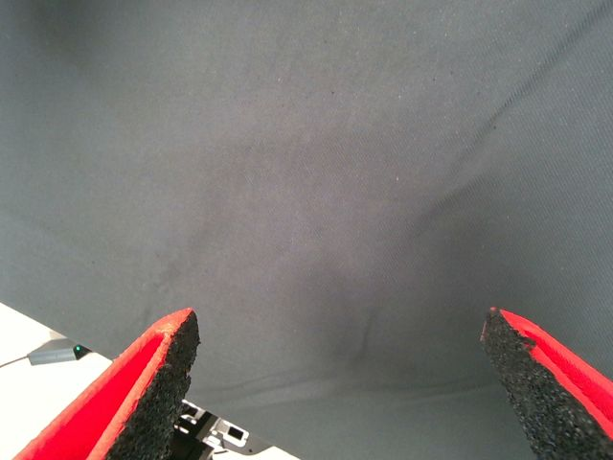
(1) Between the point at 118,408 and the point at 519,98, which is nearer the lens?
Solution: the point at 118,408
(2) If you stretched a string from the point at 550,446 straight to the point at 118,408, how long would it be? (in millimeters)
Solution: roughly 82 mm
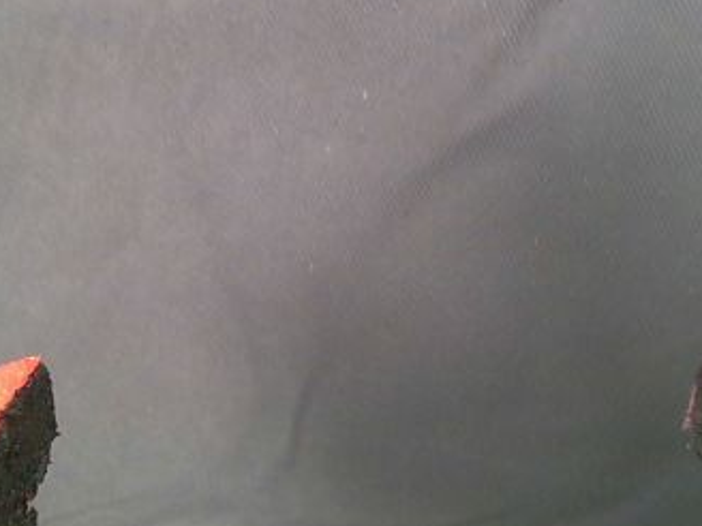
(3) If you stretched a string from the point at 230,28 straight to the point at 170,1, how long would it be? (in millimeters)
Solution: roughly 15 mm
